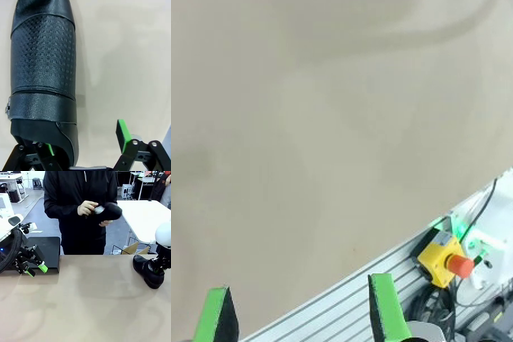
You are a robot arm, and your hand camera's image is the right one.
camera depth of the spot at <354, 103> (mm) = 424
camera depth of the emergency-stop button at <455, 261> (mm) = 697
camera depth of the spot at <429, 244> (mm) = 728
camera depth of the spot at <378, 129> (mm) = 450
